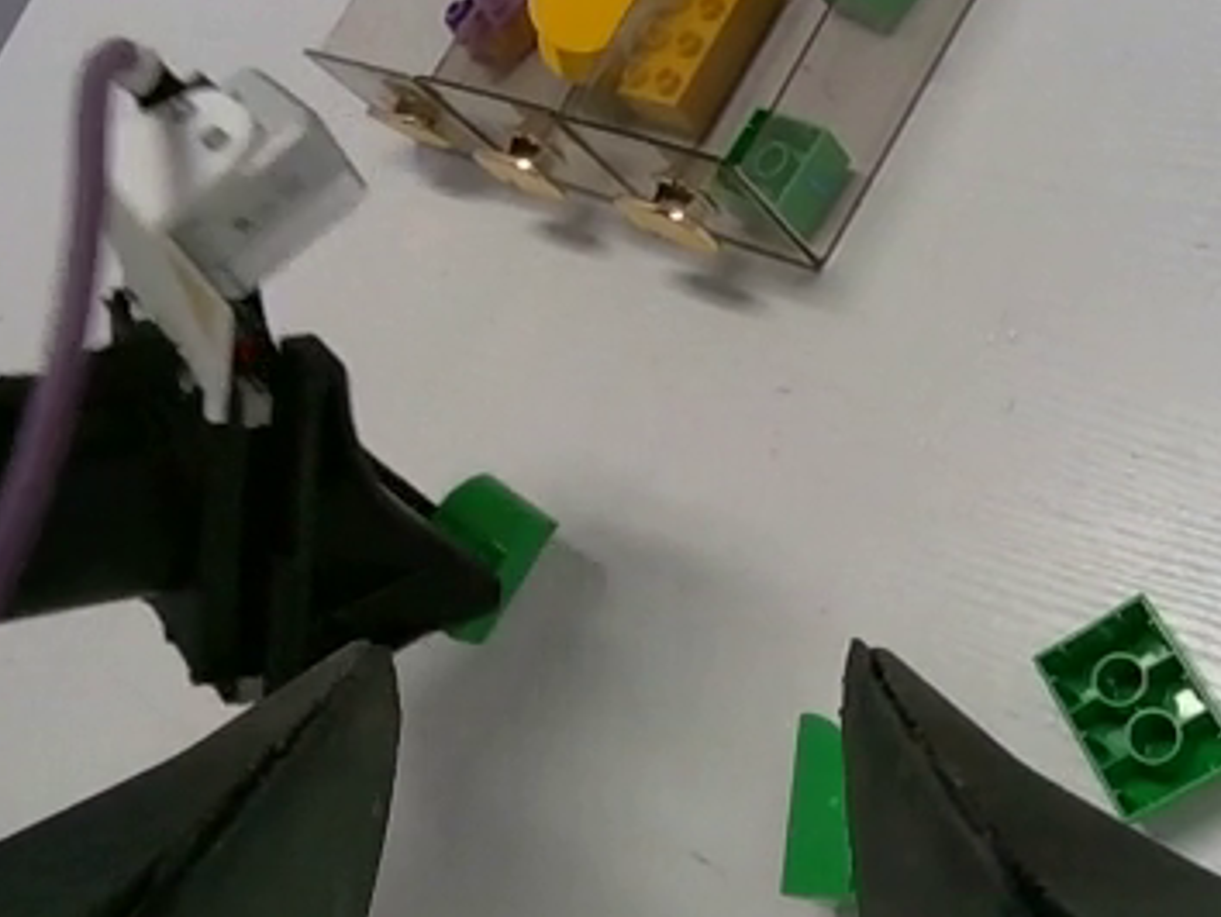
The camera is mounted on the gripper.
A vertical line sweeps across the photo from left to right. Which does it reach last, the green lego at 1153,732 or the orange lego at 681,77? the green lego
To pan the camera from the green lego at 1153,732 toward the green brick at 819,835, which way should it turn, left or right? left
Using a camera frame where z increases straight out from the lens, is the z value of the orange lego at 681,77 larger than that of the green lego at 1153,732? yes
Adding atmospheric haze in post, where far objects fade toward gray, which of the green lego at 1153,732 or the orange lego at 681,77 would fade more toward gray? the orange lego
